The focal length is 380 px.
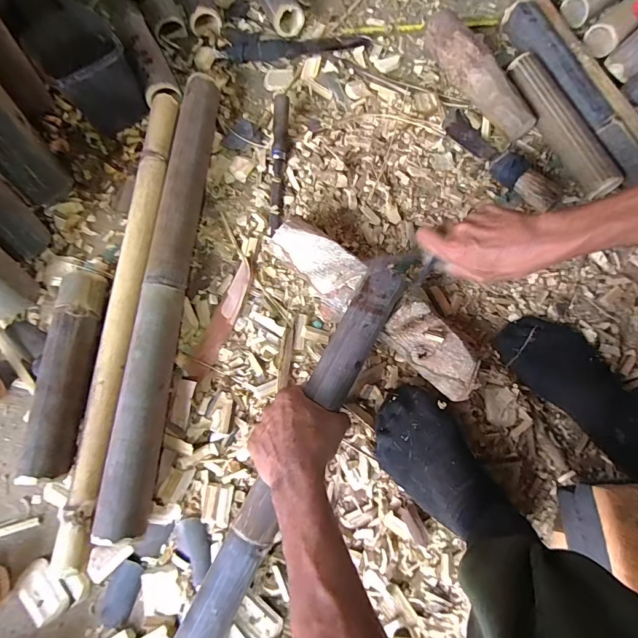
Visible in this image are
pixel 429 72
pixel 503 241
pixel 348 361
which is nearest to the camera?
pixel 503 241

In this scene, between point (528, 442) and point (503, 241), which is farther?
point (528, 442)

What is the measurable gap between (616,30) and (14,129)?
945 mm

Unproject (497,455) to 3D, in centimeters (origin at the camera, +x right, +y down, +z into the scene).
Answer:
(23.5, 17.8, 50.3)

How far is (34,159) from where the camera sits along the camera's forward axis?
0.54 m

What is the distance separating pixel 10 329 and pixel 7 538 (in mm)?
264

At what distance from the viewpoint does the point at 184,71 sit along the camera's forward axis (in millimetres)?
654

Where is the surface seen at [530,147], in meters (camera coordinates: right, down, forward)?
(0.355, -0.288, 0.620)

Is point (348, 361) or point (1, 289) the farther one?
point (1, 289)

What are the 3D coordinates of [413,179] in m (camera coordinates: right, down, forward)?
(0.155, -0.228, 0.614)

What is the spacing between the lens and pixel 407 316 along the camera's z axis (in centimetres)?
50.0

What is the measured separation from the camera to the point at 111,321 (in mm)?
510

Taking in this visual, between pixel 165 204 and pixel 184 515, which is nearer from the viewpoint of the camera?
pixel 184 515

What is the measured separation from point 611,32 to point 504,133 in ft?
0.89

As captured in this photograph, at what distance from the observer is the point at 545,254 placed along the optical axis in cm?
39.3

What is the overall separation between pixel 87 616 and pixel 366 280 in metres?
0.52

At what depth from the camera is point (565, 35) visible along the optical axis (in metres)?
0.62

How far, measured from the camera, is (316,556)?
313 mm

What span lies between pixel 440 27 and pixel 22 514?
0.93 m

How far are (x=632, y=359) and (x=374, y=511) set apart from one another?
1.372ft

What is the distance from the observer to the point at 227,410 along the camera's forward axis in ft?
1.69

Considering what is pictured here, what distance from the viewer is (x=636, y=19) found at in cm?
60.6

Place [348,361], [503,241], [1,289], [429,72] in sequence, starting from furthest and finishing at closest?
[429,72] → [1,289] → [348,361] → [503,241]
